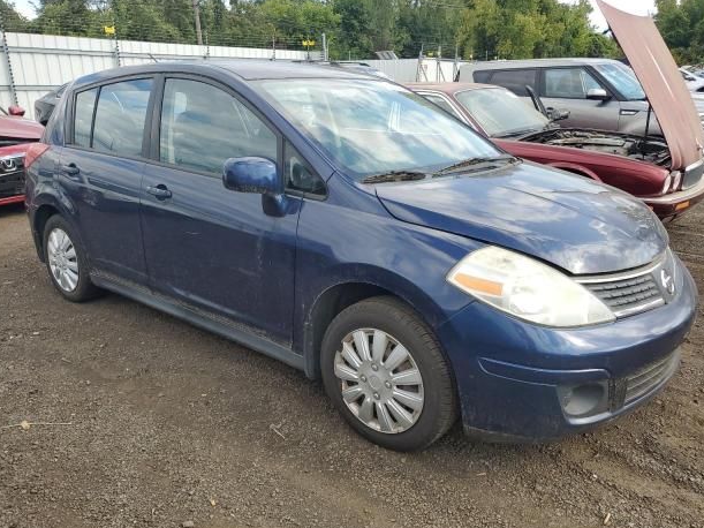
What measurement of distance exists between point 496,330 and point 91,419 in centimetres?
208

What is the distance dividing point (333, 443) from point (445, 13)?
76.6 m

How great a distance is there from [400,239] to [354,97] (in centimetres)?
128

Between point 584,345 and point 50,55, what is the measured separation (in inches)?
702

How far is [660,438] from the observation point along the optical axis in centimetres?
283

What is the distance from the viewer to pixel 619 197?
3.14 meters

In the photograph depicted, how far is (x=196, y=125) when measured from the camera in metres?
3.47

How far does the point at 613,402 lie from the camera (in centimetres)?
243

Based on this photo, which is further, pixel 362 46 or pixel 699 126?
pixel 362 46

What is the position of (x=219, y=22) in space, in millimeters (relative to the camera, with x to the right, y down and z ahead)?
(-11642, -21222, 54214)

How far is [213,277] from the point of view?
132 inches

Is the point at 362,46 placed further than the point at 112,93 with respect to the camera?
Yes

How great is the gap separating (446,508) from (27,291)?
405cm

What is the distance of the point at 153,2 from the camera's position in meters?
46.4

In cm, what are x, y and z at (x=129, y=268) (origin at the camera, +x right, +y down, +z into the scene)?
(-142, 3, 394)

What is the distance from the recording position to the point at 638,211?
3.03 metres

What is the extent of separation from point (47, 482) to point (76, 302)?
2286mm

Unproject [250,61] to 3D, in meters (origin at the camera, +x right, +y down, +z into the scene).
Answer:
(-0.63, -1.25, 3.81)

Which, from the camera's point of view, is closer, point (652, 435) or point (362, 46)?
point (652, 435)

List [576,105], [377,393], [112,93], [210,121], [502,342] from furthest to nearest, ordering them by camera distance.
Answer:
[576,105] > [112,93] > [210,121] > [377,393] > [502,342]

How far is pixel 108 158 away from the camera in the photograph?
13.0ft

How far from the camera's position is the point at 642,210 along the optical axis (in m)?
3.08

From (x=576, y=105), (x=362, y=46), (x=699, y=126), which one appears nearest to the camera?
(x=699, y=126)
